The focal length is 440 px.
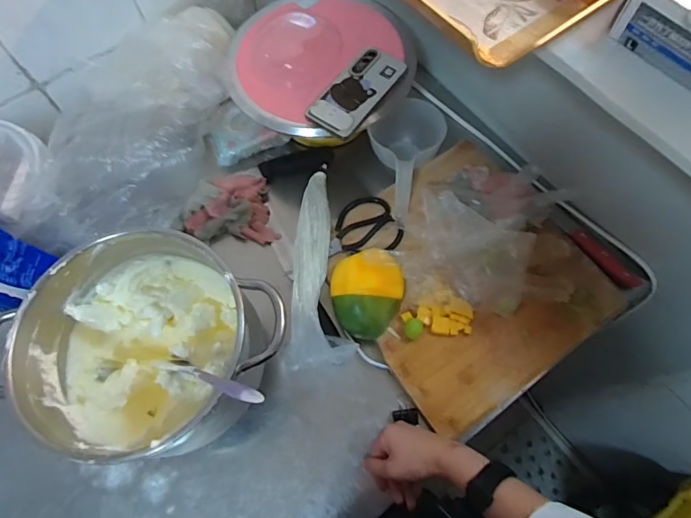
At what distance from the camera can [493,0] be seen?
488 mm

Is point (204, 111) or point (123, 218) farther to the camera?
point (204, 111)

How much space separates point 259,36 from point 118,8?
0.748 ft

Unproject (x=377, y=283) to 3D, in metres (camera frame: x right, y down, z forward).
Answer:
(0.046, 0.034, 0.629)

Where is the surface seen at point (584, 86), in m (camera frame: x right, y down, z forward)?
(0.241, -0.174, 0.446)

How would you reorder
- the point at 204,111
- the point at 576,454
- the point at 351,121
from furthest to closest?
the point at 576,454
the point at 204,111
the point at 351,121

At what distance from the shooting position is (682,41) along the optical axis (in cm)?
41.5

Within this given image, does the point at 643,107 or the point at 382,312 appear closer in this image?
the point at 643,107

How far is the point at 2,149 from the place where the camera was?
544 millimetres

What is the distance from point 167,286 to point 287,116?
31.1 centimetres

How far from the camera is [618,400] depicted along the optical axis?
933 millimetres

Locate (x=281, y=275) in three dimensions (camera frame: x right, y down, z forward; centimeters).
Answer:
(-9.7, 2.5, 67.2)

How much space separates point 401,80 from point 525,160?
233 mm

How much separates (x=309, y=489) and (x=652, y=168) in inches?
26.40

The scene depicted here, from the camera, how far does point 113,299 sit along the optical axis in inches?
21.29

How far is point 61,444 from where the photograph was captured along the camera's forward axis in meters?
0.402

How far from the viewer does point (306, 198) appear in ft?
2.296

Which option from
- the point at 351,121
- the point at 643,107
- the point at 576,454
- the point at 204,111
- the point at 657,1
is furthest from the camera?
the point at 576,454

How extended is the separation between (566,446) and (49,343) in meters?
1.260

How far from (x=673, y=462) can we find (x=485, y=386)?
610 millimetres

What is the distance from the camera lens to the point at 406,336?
0.624 m

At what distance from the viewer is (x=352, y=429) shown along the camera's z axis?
0.598 m
